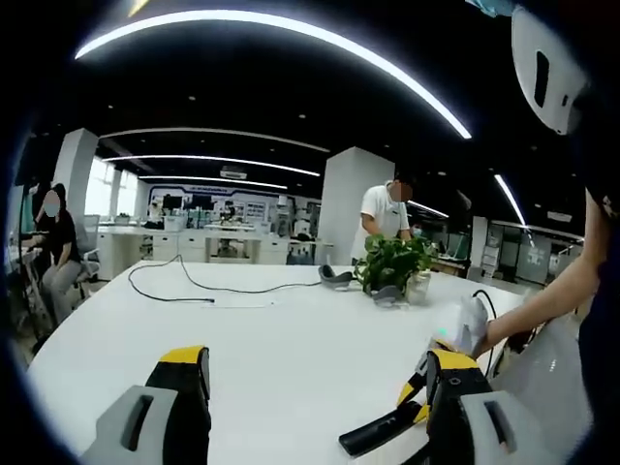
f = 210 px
- How far does the camera sit from the surface at x=321, y=355 in centimetres? Round it.
- The surface at x=321, y=355 sits about 41cm away.
- Roughly how far is the surface at x=158, y=263 from the surface at x=355, y=368 in the actual scene in centimetres? Round it.
- roughly 110cm
- Measure the surface at x=257, y=232 to the surface at x=296, y=352, straight line. Give it in centimetres. Round it.
- Around 288cm.
- How far off is the surface at x=408, y=260 from whoever took this picture in centimetres? Round it.
- Close to 81cm.
- Distance of the surface at x=348, y=249 from the lens in centimetres? Round it.
- Depth: 324cm.
- Tell me the distance from the camera to the surface at x=158, y=263. Give it in centimetres. Round it.
- About 87cm.
- dist the surface at x=321, y=355 to the surface at x=348, y=249 in centimetres? Round it.
- About 287cm apart.
- How far back from the lens is the surface at x=257, y=232 in centimetres? Round it.
- 310cm, roughly.
